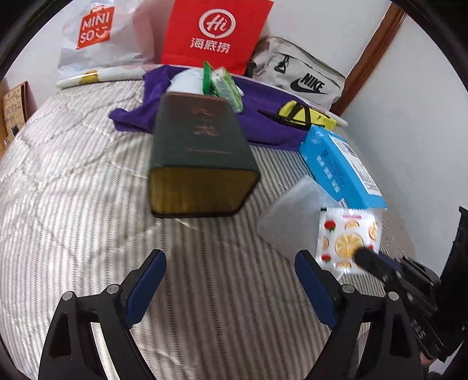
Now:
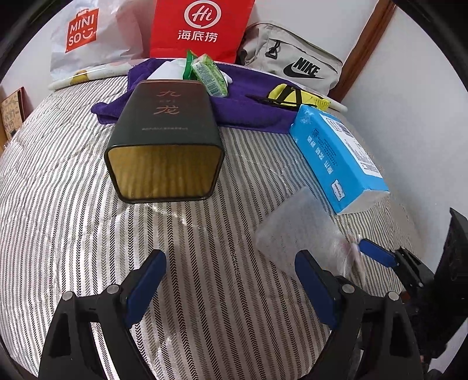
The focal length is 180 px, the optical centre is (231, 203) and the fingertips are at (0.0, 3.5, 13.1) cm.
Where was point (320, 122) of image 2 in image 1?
[329, 143]
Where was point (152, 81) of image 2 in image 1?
[181, 95]
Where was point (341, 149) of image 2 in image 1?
[348, 170]
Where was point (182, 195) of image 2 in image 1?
[211, 211]
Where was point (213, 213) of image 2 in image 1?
[239, 229]
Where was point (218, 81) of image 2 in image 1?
[235, 97]
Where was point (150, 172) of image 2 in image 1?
[187, 190]
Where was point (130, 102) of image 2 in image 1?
[162, 115]
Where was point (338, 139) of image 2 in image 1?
[345, 160]
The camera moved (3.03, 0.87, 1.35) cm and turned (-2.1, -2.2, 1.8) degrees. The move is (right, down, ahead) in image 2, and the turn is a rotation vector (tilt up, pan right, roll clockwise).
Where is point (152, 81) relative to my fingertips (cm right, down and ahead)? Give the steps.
In image 1: (181, 95)
Lens distortion: too large to triangulate
Depth by eye ≈ 14.2 cm
Right of the camera ≈ -8.2 cm
Down from the camera ≈ -12.6 cm
Offset = (right, down, depth) - fingertips = (-8.2, -12.6, 14.2) - (0.0, 3.5, 13.1) = (-8.2, -16.1, 1.1) cm
Between the fingers? no
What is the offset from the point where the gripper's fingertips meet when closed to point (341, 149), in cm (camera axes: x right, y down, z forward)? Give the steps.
In image 1: (348, 170)
Lens distortion: too large to triangulate
Depth by eye ≈ 17.3 cm
Right of the camera ≈ 12.7 cm
Down from the camera ≈ -6.2 cm
Offset = (right, down, depth) - fingertips = (12.7, -6.2, 17.3) - (0.0, 3.5, 13.1) = (12.7, -9.7, 4.2) cm
Between the fingers? no
